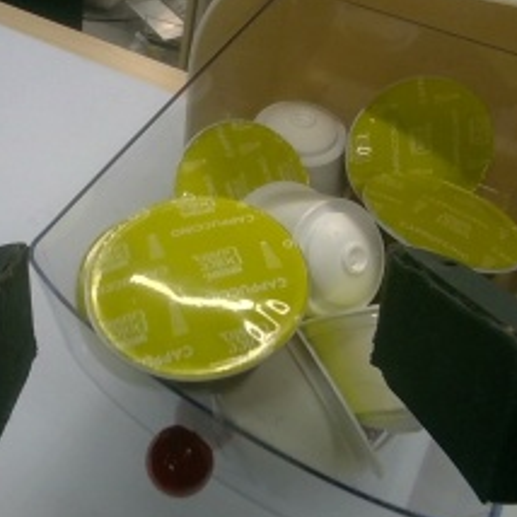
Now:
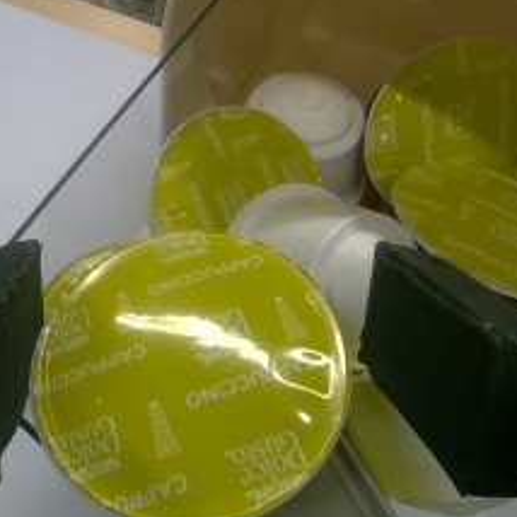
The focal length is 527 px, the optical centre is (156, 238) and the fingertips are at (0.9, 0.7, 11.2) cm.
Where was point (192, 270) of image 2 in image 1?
[203, 221]
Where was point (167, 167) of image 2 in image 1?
[189, 162]
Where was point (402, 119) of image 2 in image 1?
[375, 137]
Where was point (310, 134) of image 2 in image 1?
[302, 146]
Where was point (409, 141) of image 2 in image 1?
[381, 155]
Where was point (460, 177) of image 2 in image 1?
[419, 183]
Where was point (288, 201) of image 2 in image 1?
[281, 192]
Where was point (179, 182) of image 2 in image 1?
[197, 174]
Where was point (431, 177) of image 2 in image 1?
[396, 182]
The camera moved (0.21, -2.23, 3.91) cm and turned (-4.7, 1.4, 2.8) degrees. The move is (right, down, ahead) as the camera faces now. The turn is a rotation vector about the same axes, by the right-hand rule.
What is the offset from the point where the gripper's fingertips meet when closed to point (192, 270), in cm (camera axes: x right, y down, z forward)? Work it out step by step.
Match in image 1: (203, 221)
Lens distortion: small
Corrected for the turn = (203, 221) rotated by (4.7, -1.4, -2.8) degrees = (188, 176)
Disparity in y = 176 - 270 = -94 px
Pixels from centre = 176 - 238 = -62 px
Depth = (focal length × move down - pixels from centre × move ahead) / disparity = (527 × (-2.23) - (-62) × 3.91) / (-94) = (-1175.21 - (-242.42)) / (-94) = -932.79 / (-94) = 9.9 cm
Right of the camera = (x - centre x) × depth / focal length = (192 - 156) × 9.9 / 527 = 0.7 cm
Down from the camera = (y - centre y) × depth / focal length = (270 - 238) × 9.9 / 527 = 0.6 cm
From the fingertips = (right, down, depth) - fingertips = (0.7, 0.6, 9.9) - (0.9, 0.7, 11.2) = (-0.2, -0.1, -1.3) cm
Between the fingers? yes
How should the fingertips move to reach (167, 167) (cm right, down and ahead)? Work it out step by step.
Match in image 1: (189, 162)
Lens distortion: small
Corrected for the turn = (189, 162) rotated by (4.7, -1.4, -2.8) degrees = (172, 116)
Disparity in y = 116 - 167 = -51 px
Pixels from centre = 116 - 238 = -122 px
Depth = (focal length × move down - pixels from centre × move ahead) / disparity = (527 × (-2.23) - (-122) × 3.91) / (-51) = (-1175.21 - (-477.02)) / (-51) = -698.19 / (-51) = 13.7 cm
Right of the camera = (x - centre x) × depth / focal length = (167 - 156) × 13.7 / 527 = 0.3 cm
Down from the camera = (y - centre y) × depth / focal length = (167 - 238) × 13.7 / 527 = -1.8 cm
From the fingertips = (right, down, depth) - fingertips = (0.3, -1.8, 13.7) - (0.9, 0.7, 11.2) = (-0.6, -2.5, 2.5) cm
Between the fingers? no
